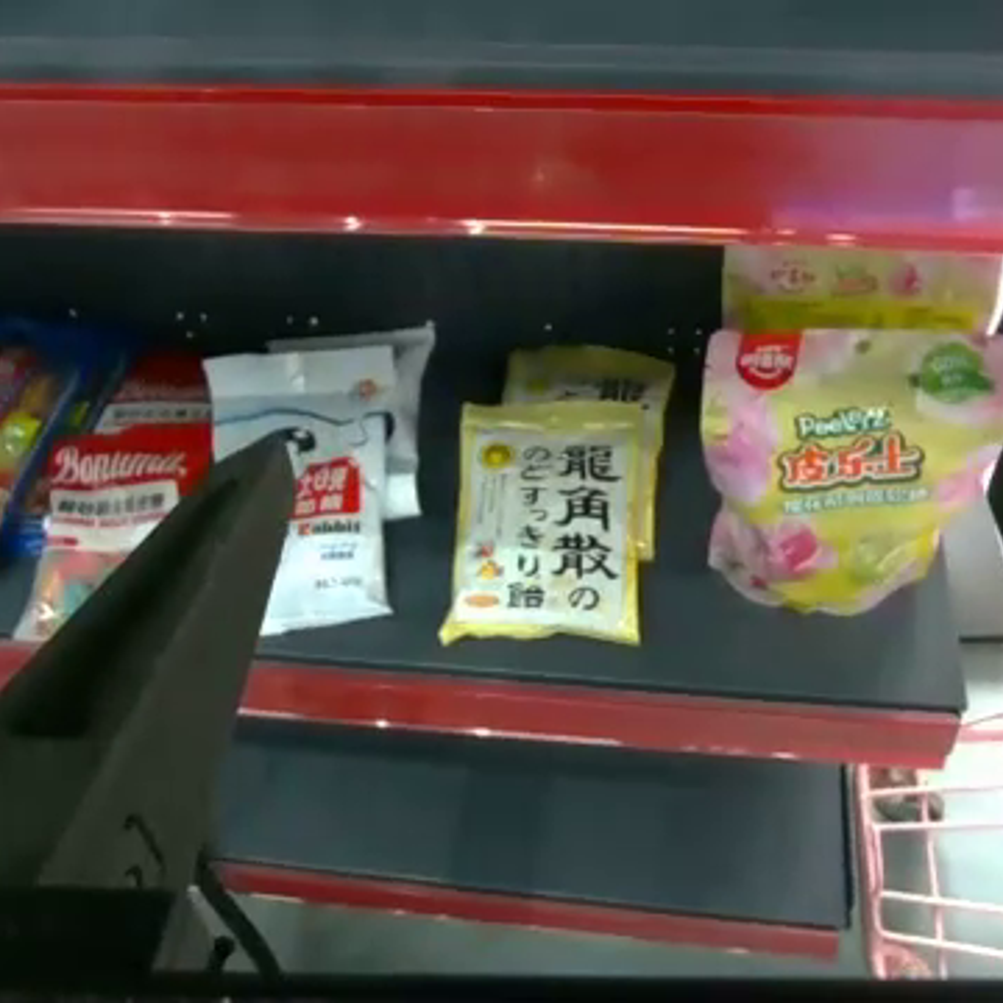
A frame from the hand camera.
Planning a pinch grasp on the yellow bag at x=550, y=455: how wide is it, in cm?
Somewhere near 12.0 centimeters.

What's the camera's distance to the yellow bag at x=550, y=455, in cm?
Maybe 66.5 centimeters.

